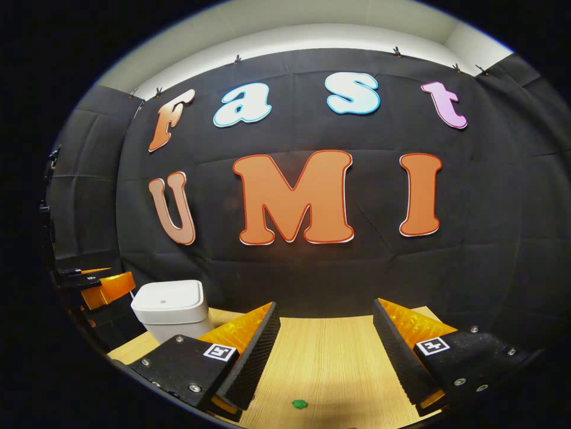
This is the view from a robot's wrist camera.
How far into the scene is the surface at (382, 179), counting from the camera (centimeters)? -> About 53.6 centimeters
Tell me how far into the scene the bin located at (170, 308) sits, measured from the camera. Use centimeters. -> About 33.4 centimeters
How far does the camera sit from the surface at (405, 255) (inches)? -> About 21.0 inches
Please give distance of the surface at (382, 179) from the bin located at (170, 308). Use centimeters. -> About 71.2 centimeters
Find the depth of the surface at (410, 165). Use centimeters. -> About 50.7 centimeters
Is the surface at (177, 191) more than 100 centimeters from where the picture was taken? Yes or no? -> No
